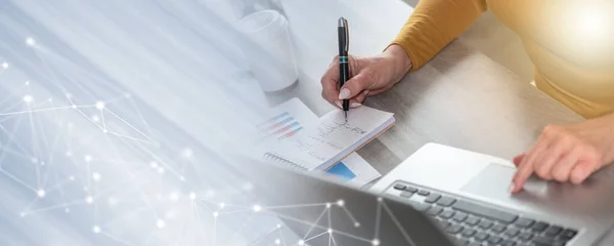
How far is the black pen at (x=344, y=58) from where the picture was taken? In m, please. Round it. 1.20 m
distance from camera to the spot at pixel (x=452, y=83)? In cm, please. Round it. 119 cm
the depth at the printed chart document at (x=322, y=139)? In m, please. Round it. 1.14 m
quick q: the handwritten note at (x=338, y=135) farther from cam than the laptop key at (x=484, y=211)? yes
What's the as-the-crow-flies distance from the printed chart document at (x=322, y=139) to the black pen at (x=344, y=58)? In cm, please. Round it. 13 cm
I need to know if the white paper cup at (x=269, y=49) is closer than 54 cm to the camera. no
